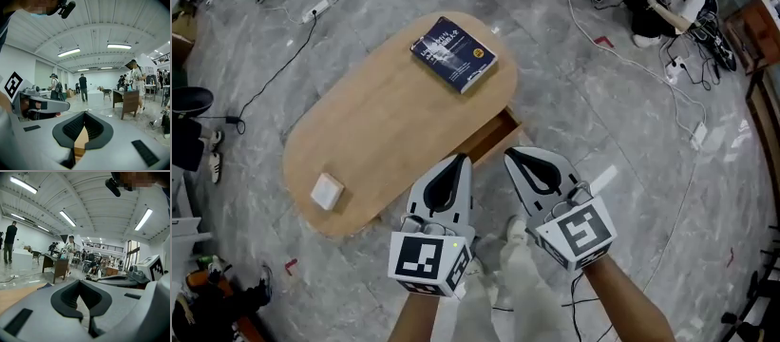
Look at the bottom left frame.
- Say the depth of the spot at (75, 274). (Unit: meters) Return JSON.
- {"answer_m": 2.433}
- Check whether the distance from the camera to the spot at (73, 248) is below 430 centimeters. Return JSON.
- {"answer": true}
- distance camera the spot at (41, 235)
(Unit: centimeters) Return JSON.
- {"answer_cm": 349.5}
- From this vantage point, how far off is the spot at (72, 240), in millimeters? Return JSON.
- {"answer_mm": 1707}
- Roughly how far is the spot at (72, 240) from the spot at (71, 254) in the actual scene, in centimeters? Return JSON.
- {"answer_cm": 52.2}
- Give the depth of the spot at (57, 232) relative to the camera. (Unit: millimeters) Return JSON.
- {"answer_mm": 4094}
